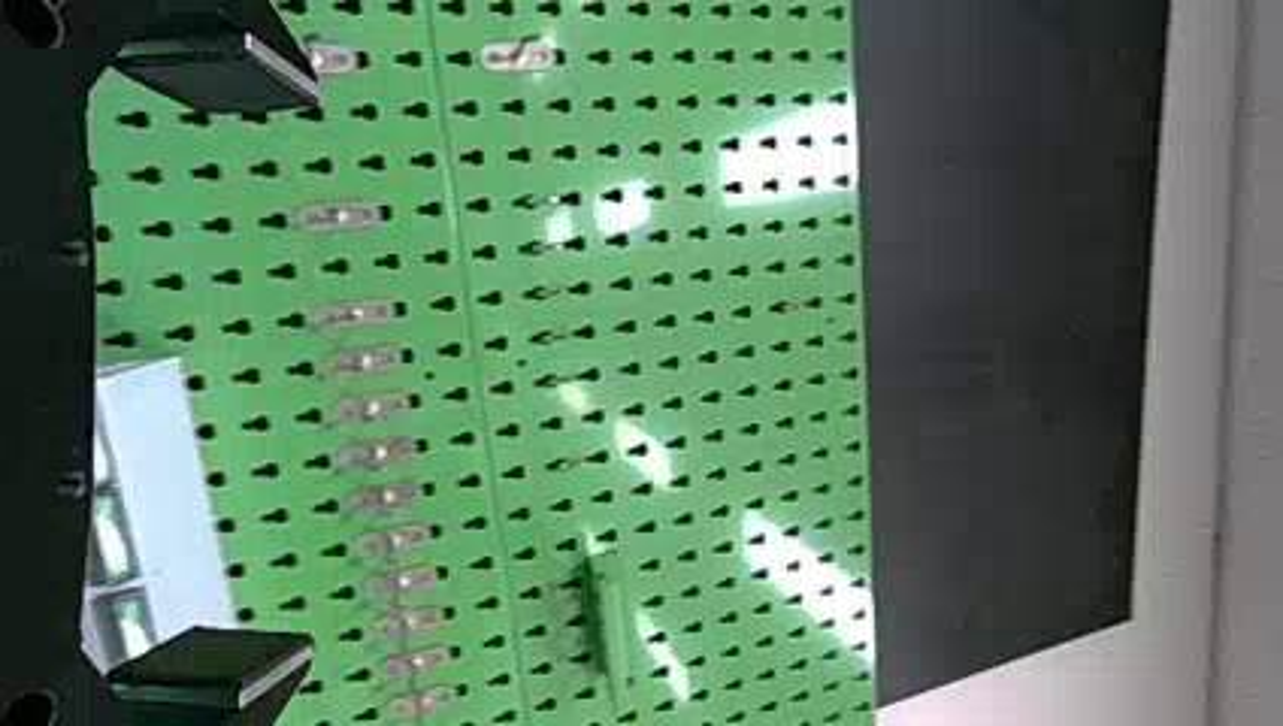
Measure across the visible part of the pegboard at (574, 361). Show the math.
True size ≈ 76.2 cm
Endpoints: (184, 364), (859, 359)
Size in the image = sqrt((859 - 184)^2 + (364 - 359)^2) = 675 px
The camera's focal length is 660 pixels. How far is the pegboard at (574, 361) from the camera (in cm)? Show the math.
Distance = focal length * true size / size in the image = 660 * 76.2 / 675 = 74.5 cm
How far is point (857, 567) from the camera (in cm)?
89.8
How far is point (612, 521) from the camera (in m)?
0.782
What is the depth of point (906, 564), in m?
1.013
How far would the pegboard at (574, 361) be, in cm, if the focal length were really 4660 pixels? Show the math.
Distance = focal length * true size / size in the image = 4660 * 76.2 / 675 = 526.1 cm
